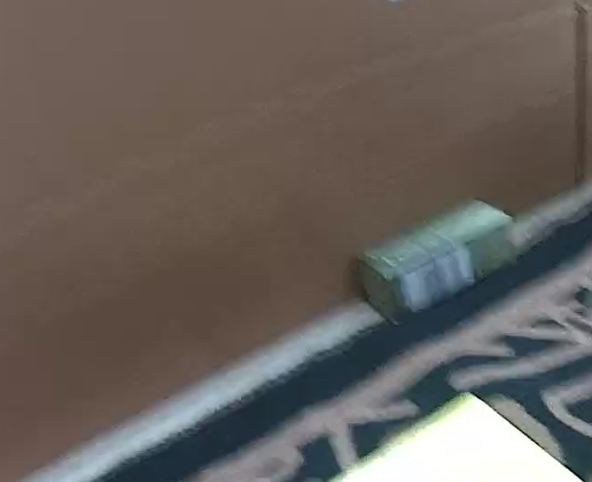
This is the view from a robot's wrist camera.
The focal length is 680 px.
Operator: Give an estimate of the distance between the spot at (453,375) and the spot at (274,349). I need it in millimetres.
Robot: 71 mm
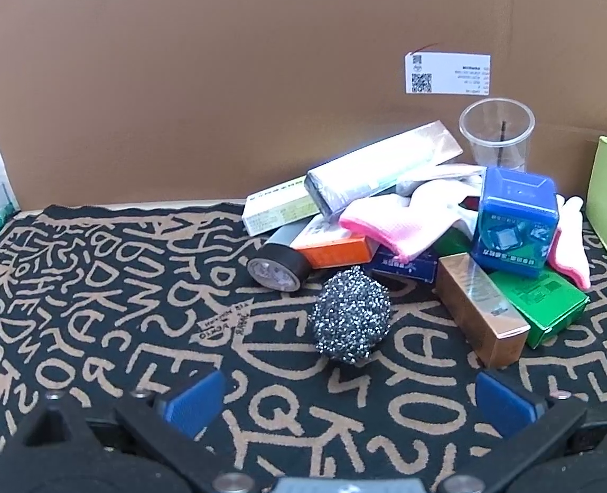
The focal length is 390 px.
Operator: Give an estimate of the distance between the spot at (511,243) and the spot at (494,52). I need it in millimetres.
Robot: 193 mm
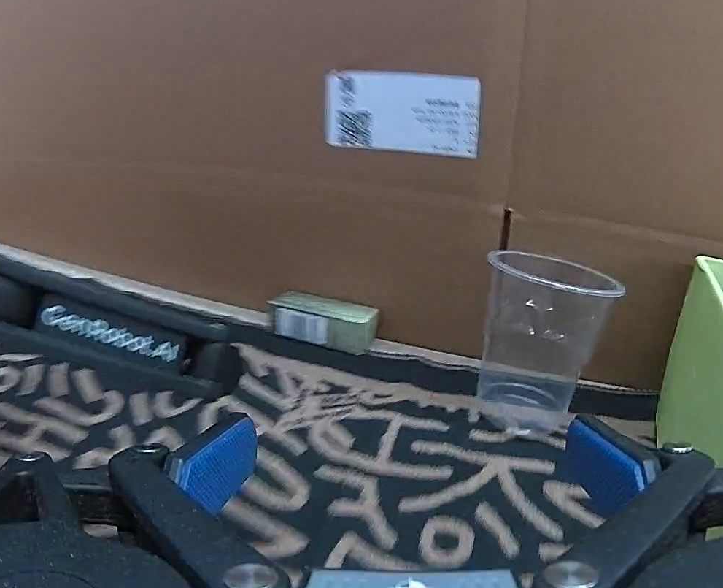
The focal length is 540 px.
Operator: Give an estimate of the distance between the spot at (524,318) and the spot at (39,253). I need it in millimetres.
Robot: 419 mm
